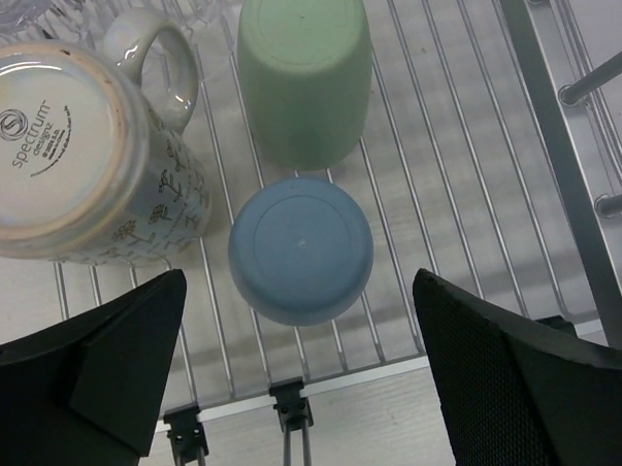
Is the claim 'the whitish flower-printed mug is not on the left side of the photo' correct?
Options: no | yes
no
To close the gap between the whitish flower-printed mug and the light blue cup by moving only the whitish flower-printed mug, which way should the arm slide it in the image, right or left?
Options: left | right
right
